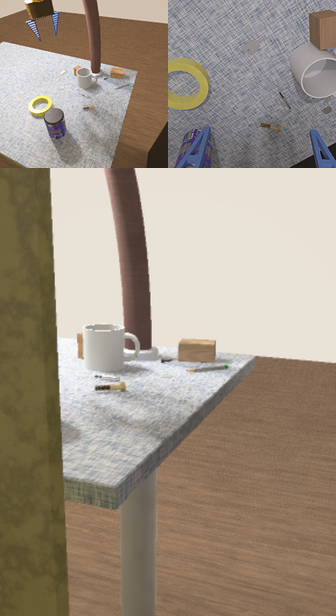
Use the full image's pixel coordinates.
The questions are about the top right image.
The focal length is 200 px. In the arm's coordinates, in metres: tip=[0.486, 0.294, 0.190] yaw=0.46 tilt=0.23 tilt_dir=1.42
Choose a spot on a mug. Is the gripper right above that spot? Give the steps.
Mug: at (319, 73)
Where the gripper would land: (243, 30)
Offset right in the image ≈ 0.166 m
Offset up in the image ≈ -0.097 m
Image right, in the arm's axes = (cos(yaw), sin(yaw)) = (cos(0.46), sin(0.46)) = (0.896, 0.444)
Image up, in the arm's axes = (-sin(yaw), cos(yaw)) = (-0.444, 0.896)
Move = offset right · image right + offset up · image up = 0.166 · (0.896, 0.444) + (-0.097) · (-0.444, 0.896) = (0.192, -0.013) m
Target = tip + move = (0.486, 0.294) + (0.192, -0.013) = (0.678, 0.281) m
Length of the move = √(0.192² + (-0.013)²) = 0.192 m
Lined up (within 0.02 m)? 0.192 ≥ 0.02, so no
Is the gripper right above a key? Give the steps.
Key: at (253, 45)
Where the gripper would land: (243, 30)
Offset right in the image ≈ 0.020 m
Offset up in the image ≈ -0.031 m
Image right, in the arm's axes = (cos(yaw), sin(yaw)) = (cos(0.46), sin(0.46)) = (0.896, 0.444)
Image up, in the arm's axes = (-sin(yaw), cos(yaw)) = (-0.444, 0.896)
Move = offset right · image right + offset up · image up = 0.020 · (0.896, 0.444) + (-0.031) · (-0.444, 0.896) = (0.032, -0.019) m
Target = tip + move = (0.486, 0.294) + (0.032, -0.019) = (0.518, 0.275) m
Length of the move = √(0.032² + (-0.019)²) = 0.037 m
Lined up (within 0.02 m)? 0.037 ≥ 0.02, so no
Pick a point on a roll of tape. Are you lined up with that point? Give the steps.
Roll of tape: at (174, 98)
Where the gripper would land: (243, 30)
Offset right in the image ≈ -0.149 m
Offset up in the image ≈ -0.141 m
Image right, in the arm's axes = (cos(yaw), sin(yaw)) = (cos(0.46), sin(0.46)) = (0.896, 0.444)
Image up, in the arm's axes = (-sin(yaw), cos(yaw)) = (-0.444, 0.896)
Move = offset right · image right + offset up · image up = -0.149 · (0.896, 0.444) + (-0.141) · (-0.444, 0.896) = (-0.071, -0.192) m
Target = tip + move = (0.486, 0.294) + (-0.071, -0.192) = (0.415, 0.102) m
Length of the move = √((-0.071)² + (-0.192)²) = 0.205 m
Lined up (within 0.02 m)? 0.205 ≥ 0.02, so no
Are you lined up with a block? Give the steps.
Block: at (325, 29)
Where the gripper would land: (243, 30)
Offset right in the image ≈ 0.142 m
Offset up in the image ≈ 0.013 m
Image right, in the arm's axes = (cos(yaw), sin(yaw)) = (cos(0.46), sin(0.46)) = (0.896, 0.444)
Image up, in the arm's axes = (-sin(yaw), cos(yaw)) = (-0.444, 0.896)
Move = offset right · image right + offset up · image up = 0.142 · (0.896, 0.444) + 0.013 · (-0.444, 0.896) = (0.121, 0.075) m
Target = tip + move = (0.486, 0.294) + (0.121, 0.075) = (0.607, 0.369) m
Length of the move = √(0.121² + 0.075²) = 0.142 m
Lined up (within 0.02 m)? 0.142 ≥ 0.02, so no
